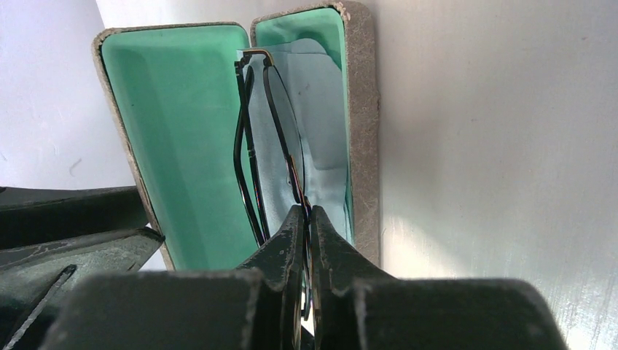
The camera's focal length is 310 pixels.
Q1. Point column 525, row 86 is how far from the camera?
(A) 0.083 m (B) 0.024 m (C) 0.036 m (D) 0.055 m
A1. A

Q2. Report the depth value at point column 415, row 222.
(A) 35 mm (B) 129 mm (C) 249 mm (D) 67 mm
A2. B

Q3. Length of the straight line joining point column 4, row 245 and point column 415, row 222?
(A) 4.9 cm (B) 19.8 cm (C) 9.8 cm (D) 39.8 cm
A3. B

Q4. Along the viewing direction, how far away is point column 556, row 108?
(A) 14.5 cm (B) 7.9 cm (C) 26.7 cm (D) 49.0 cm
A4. B

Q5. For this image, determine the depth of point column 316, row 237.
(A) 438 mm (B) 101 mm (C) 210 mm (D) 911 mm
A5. B

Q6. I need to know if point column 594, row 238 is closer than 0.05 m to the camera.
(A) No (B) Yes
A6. A

